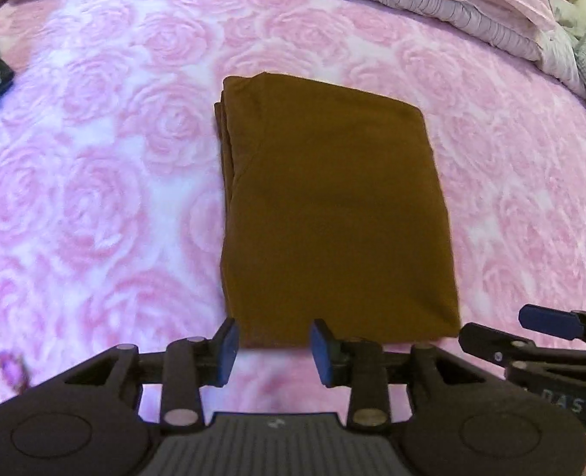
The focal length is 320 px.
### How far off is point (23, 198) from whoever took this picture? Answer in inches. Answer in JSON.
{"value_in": 9.4}

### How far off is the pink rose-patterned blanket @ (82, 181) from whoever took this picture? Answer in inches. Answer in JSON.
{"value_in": 10.3}

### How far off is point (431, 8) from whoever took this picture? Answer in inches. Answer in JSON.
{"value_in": 17.8}

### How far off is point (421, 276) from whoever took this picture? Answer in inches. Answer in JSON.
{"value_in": 10.5}

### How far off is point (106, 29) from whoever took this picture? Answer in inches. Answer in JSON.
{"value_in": 13.4}

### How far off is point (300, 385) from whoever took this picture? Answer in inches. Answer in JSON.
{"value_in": 9.1}

